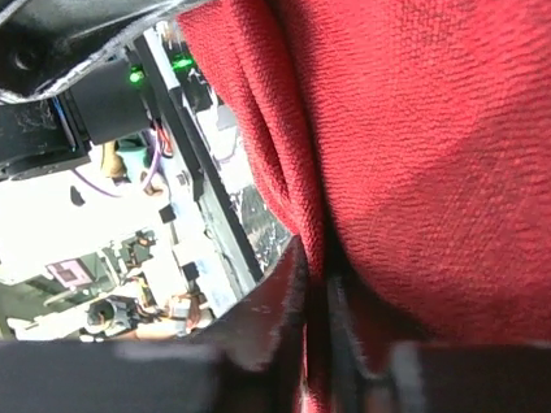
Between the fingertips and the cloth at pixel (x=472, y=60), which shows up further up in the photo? The cloth at pixel (x=472, y=60)
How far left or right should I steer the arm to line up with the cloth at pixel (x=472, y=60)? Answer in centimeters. Right by 2.1 centimeters
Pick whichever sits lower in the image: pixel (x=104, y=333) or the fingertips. Pixel (x=104, y=333)
